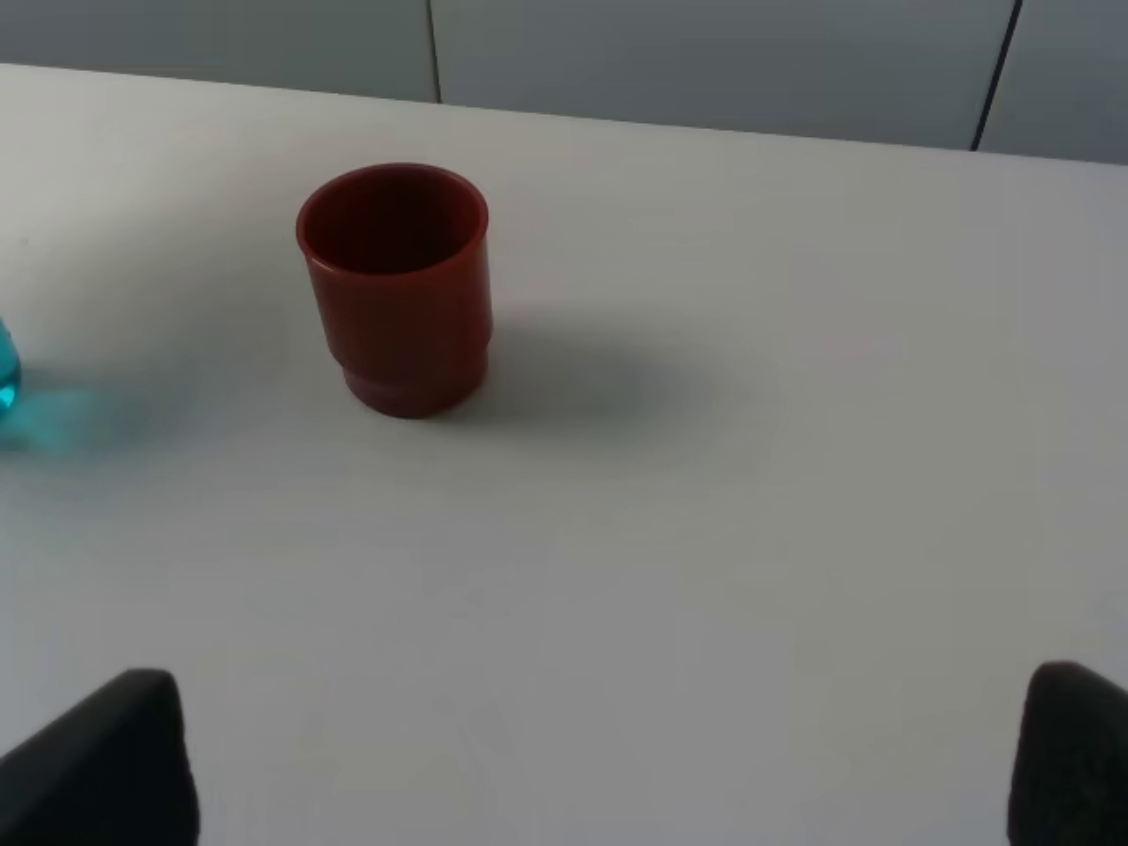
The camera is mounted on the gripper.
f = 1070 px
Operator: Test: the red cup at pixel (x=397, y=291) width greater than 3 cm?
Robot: yes
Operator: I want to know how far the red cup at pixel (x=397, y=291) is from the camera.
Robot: 39.6 cm
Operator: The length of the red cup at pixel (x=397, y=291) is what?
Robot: 10.3 cm
